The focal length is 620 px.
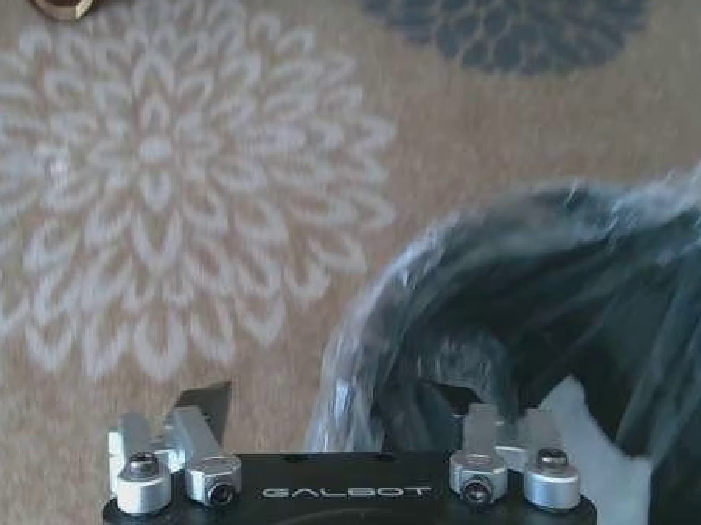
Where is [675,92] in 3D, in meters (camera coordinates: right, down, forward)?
(0.341, -0.180, 0.674)

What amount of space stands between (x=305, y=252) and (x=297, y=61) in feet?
0.751

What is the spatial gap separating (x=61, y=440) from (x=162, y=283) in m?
0.141

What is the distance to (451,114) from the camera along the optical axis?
62.1 cm

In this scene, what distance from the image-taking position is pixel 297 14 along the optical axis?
66.8 centimetres

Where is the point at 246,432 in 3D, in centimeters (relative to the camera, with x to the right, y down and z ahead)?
(-7.6, 12.5, 44.4)

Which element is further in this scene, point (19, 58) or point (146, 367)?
point (19, 58)

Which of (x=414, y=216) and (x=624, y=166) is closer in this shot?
(x=414, y=216)

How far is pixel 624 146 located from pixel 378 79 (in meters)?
0.251

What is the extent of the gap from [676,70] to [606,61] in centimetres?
7.6

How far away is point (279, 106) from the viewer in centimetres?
59.9

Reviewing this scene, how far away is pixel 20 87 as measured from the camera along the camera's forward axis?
22.52 inches

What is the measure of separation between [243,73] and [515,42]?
0.984ft

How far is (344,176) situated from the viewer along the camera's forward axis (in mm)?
567

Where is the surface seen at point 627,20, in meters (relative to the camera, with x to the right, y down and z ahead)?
(0.314, -0.276, 0.724)

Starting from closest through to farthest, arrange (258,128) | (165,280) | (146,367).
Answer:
(146,367)
(165,280)
(258,128)

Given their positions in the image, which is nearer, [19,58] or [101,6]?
[19,58]

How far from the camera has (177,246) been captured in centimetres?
50.9

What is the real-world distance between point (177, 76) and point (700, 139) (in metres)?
0.529

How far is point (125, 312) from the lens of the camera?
1.555ft

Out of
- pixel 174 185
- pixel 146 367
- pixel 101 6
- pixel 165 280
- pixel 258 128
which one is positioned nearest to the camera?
pixel 146 367

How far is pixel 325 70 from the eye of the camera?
630mm

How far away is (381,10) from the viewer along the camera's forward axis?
27.00 inches
